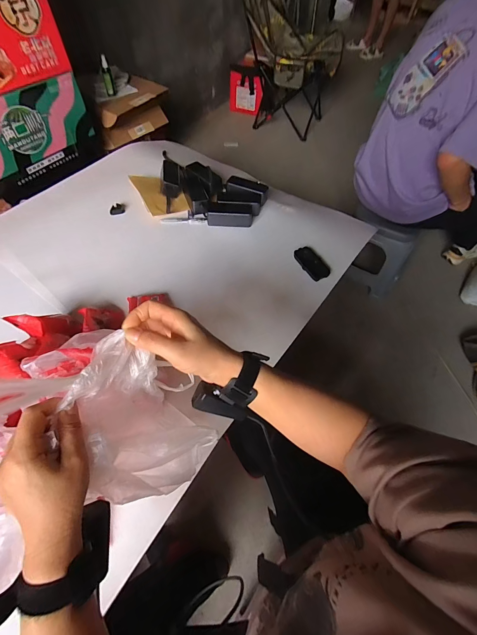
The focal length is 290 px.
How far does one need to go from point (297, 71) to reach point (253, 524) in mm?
2214

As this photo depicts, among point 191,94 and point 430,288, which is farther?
point 191,94

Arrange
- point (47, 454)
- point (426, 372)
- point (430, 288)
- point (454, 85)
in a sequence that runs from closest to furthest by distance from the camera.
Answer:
point (47, 454) < point (454, 85) < point (426, 372) < point (430, 288)

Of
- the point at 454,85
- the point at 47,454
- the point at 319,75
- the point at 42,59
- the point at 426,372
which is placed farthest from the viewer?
the point at 319,75

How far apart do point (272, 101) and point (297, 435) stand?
2453 mm

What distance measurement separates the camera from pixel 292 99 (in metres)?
2.054

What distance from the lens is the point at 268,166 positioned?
6.651 ft

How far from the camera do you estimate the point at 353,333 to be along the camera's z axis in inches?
49.89

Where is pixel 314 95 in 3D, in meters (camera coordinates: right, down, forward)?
(0.526, -1.534, 2.020)

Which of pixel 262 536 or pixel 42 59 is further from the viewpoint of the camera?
pixel 42 59

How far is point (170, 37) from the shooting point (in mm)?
1631

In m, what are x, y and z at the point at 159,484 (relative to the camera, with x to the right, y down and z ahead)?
(-0.098, 0.208, 0.364)

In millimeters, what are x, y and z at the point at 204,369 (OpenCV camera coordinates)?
(-37, 56, 317)

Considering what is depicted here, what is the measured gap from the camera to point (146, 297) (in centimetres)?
68.9

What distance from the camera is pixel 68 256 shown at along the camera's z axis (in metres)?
0.795

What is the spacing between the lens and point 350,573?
9.55 inches

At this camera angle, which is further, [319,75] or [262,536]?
[319,75]

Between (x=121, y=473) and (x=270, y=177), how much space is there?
6.879 feet

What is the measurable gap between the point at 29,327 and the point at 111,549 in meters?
0.407

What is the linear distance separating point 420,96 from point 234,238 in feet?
2.130

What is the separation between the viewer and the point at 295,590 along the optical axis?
0.954 feet

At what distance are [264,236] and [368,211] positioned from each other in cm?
59.5

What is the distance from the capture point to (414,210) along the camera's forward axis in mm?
1022
